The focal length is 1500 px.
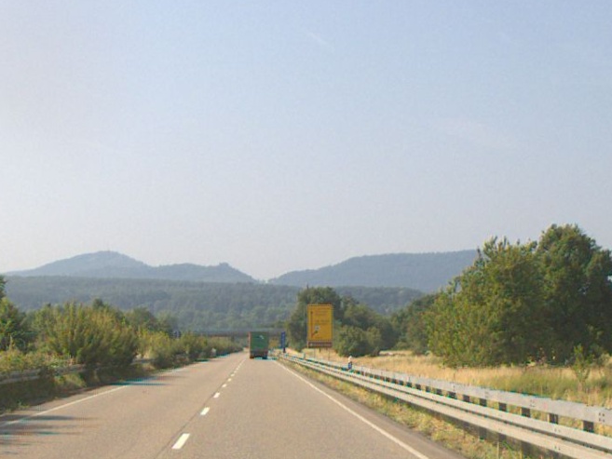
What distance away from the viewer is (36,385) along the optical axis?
148 ft

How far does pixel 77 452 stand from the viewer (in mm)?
21502

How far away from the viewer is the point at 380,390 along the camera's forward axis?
145ft

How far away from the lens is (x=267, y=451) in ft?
73.5
